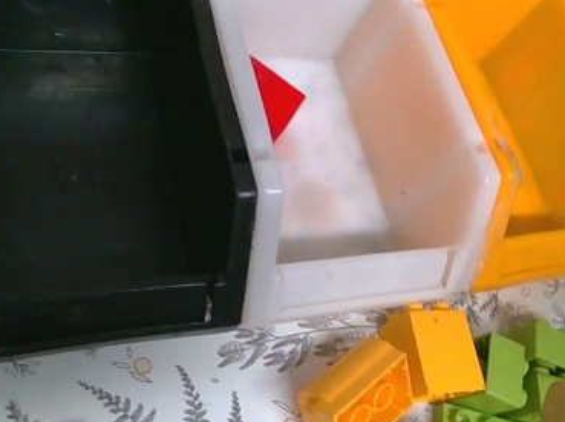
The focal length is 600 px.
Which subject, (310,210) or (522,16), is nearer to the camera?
(310,210)

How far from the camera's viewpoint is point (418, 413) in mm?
301

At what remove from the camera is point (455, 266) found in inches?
11.61

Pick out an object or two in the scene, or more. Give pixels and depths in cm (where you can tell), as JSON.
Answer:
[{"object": "red brick", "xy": [273, 100]}, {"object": "black bin", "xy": [74, 164], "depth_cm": 28.8}]

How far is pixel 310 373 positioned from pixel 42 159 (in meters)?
0.167

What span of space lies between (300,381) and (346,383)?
33 mm

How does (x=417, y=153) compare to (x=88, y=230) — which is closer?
(x=88, y=230)

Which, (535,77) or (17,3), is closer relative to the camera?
(17,3)

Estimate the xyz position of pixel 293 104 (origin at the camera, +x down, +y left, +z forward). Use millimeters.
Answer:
(-56, -5, 315)

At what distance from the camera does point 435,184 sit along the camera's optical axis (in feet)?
1.001

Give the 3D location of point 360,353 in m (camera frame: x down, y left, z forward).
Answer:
(0.064, -0.035, 0.274)

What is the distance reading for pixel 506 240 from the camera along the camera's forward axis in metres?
0.308

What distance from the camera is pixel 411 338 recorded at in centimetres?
28.6

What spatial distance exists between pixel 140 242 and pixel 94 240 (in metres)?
0.022

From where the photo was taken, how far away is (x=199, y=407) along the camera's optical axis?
26.4cm

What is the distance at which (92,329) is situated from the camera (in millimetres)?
229

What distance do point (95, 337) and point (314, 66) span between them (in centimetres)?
22.5

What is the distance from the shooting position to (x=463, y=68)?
304mm
